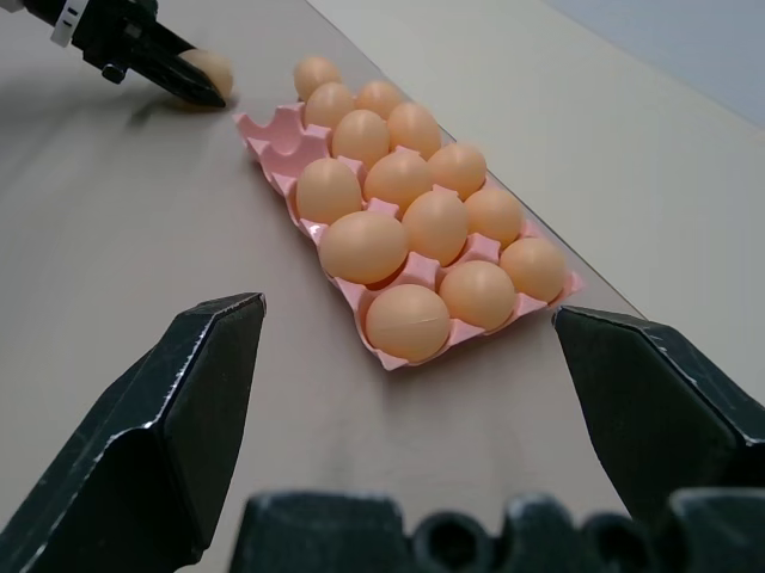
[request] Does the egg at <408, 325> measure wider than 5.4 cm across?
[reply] No
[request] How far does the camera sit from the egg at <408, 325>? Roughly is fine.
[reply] The depth is 23 cm.
